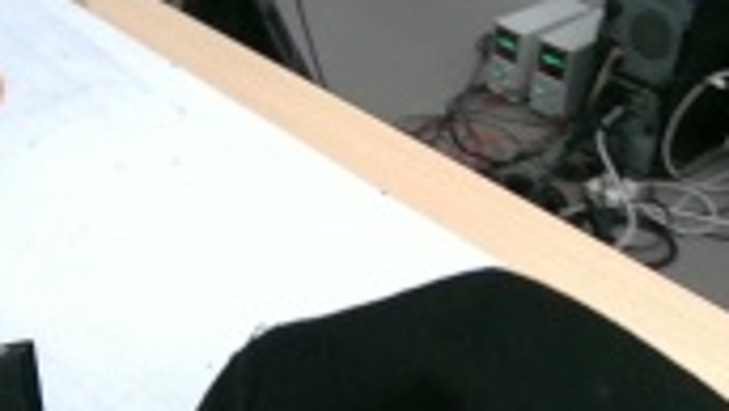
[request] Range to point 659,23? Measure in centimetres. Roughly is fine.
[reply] 154cm
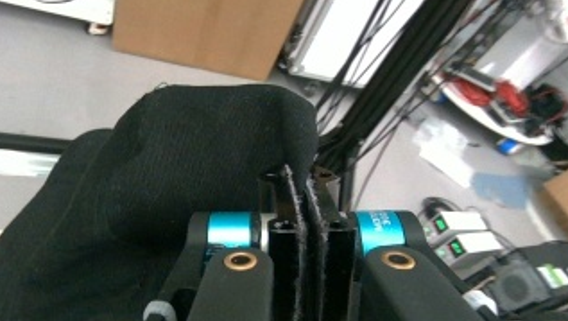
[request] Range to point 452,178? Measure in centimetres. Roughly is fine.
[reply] 209cm
